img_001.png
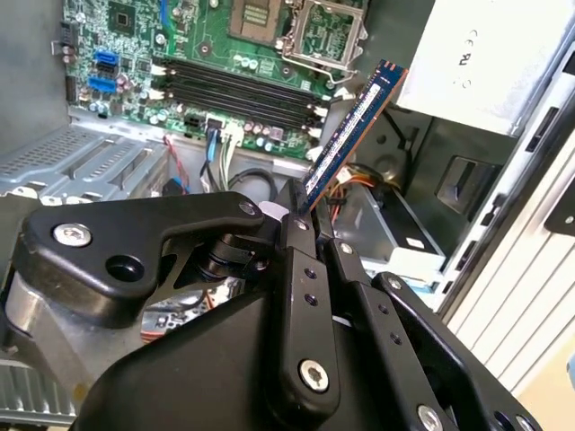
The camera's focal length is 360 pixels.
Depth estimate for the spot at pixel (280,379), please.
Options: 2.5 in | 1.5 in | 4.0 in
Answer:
2.5 in
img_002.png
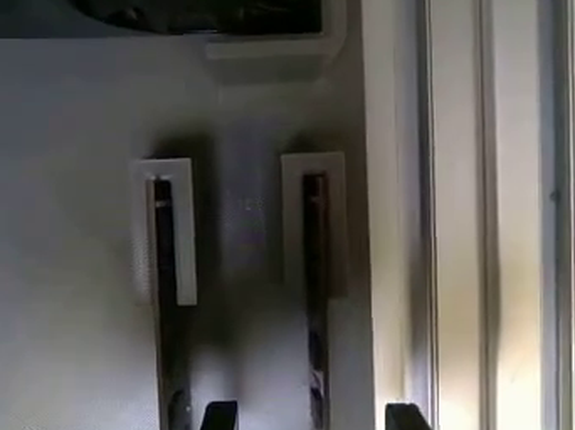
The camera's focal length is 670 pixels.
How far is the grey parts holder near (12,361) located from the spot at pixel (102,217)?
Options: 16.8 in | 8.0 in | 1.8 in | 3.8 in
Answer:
1.8 in
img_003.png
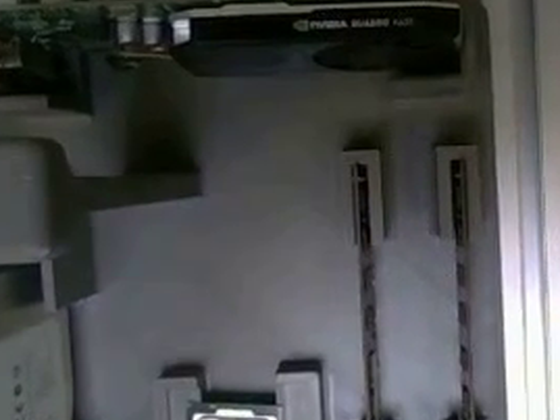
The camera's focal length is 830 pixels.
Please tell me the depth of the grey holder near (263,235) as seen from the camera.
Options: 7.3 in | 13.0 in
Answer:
13.0 in
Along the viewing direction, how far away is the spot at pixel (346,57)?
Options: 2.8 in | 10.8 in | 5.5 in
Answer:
10.8 in
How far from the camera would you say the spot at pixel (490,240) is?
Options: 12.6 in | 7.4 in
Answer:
12.6 in
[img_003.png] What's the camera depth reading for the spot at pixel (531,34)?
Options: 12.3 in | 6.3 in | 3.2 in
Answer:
12.3 in
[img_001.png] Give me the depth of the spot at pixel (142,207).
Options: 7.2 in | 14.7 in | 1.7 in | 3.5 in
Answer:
3.5 in
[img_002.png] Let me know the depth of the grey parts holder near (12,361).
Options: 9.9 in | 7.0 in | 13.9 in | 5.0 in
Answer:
7.0 in
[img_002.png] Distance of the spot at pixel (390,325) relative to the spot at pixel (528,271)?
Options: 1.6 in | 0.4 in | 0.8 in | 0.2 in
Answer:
1.6 in
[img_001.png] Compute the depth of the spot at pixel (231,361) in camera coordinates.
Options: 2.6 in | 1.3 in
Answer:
2.6 in
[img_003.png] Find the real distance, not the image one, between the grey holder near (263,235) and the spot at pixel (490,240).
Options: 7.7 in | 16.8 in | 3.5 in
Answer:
3.5 in
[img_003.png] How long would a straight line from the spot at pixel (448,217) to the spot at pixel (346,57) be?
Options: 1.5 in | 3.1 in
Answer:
3.1 in
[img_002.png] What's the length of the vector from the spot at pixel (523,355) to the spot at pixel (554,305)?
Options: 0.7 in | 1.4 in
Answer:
0.7 in
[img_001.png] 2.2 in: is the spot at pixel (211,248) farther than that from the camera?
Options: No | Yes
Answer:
Yes
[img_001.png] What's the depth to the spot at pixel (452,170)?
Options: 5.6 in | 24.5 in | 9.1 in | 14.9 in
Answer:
9.1 in
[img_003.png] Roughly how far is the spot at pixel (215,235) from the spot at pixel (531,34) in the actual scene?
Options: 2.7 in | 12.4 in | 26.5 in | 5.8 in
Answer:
5.8 in
